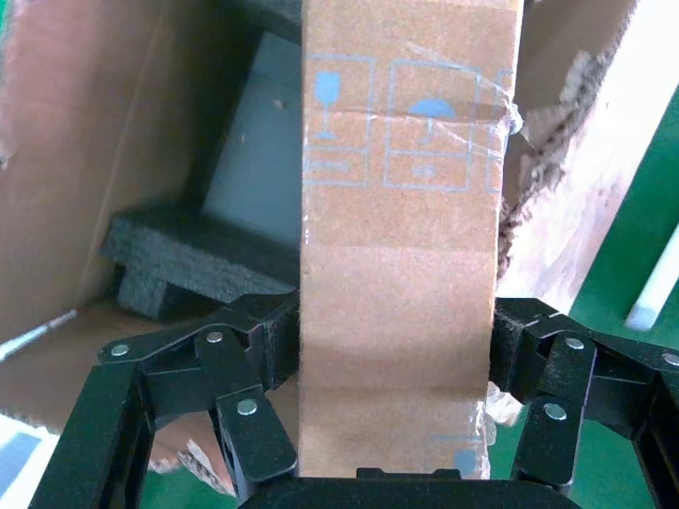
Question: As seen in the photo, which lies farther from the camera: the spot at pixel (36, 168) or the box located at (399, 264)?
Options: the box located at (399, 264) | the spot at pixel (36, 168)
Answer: the spot at pixel (36, 168)

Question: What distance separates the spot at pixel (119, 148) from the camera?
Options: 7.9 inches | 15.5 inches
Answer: 15.5 inches

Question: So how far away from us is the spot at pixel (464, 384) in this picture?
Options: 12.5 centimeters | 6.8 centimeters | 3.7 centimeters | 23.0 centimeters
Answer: 12.5 centimeters

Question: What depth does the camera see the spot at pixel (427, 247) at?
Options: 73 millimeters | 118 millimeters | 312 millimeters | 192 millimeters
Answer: 118 millimeters

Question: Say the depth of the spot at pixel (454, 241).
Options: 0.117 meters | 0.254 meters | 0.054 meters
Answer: 0.117 meters

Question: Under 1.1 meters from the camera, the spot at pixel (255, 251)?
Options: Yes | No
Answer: Yes

